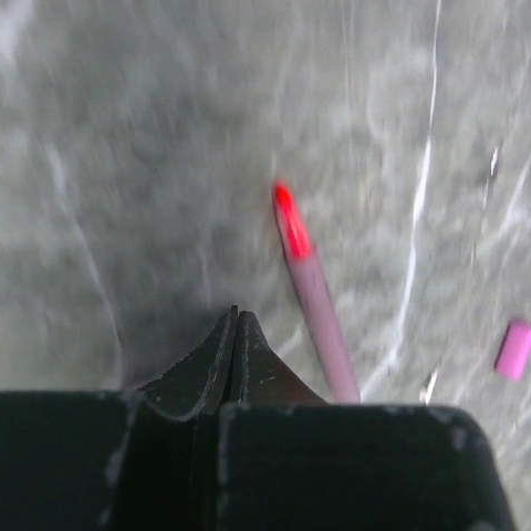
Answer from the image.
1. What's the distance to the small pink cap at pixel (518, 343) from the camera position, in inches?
9.1 in.
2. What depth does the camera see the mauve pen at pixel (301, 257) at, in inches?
The mauve pen at pixel (301, 257) sits about 5.8 in away.
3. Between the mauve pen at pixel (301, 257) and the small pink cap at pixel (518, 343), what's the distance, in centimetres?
Roughly 15.7 cm.
